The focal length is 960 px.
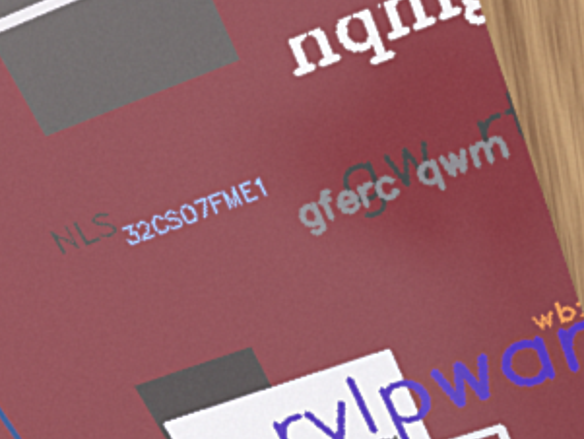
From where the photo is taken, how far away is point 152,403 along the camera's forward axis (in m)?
0.175

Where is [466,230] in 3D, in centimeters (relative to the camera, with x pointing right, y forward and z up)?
(2.9, 15.5, -0.2)

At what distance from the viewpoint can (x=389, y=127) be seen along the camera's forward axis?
5.92 inches

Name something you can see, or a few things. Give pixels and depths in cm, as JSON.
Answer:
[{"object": "book", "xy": [169, 267], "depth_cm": 16.4}]

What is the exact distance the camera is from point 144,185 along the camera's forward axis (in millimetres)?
159

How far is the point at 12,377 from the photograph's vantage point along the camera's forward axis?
17.6cm

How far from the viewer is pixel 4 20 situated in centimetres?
15.1

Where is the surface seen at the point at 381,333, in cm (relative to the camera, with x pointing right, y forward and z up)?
(1.5, 16.4, -2.0)

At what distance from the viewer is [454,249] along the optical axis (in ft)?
0.514

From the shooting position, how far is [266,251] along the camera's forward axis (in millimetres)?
161

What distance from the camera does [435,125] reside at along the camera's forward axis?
149 mm
